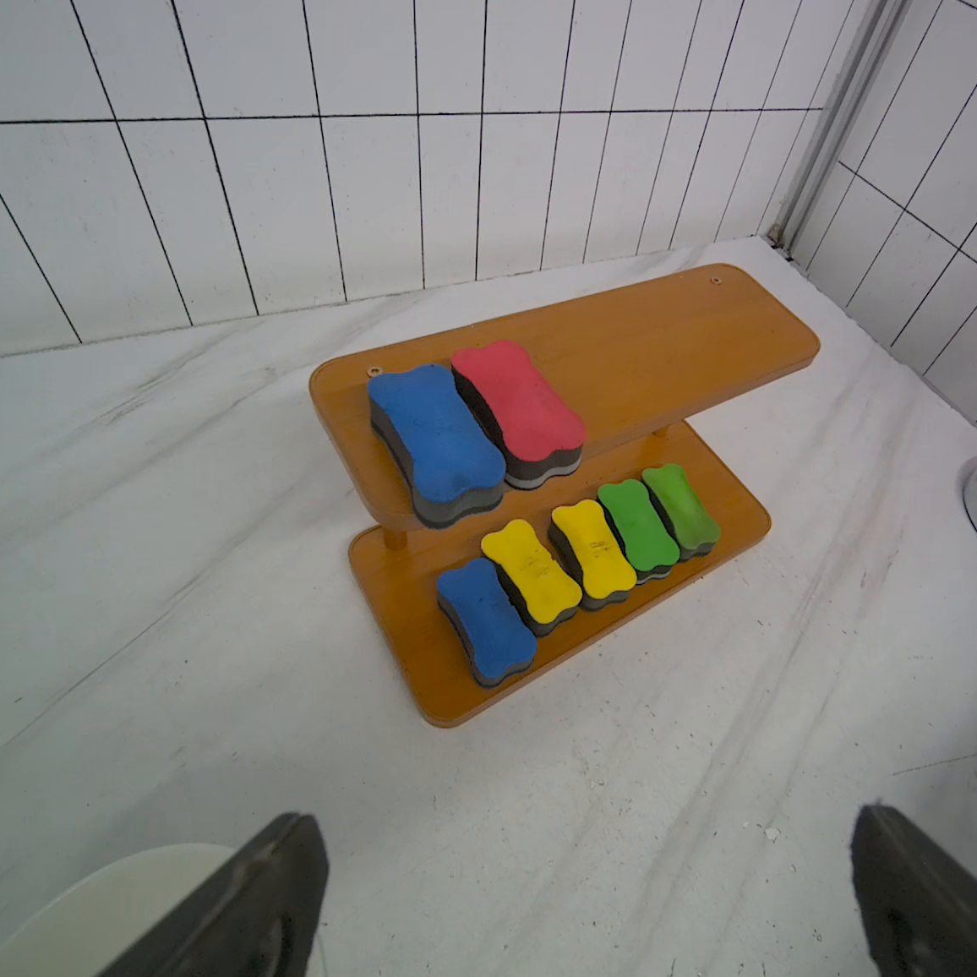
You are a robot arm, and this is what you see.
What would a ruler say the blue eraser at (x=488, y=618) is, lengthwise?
68 millimetres.

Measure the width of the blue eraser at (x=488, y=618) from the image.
35 millimetres.

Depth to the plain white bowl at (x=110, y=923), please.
216 millimetres.

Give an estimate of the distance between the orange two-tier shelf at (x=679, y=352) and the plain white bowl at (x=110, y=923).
348 millimetres.

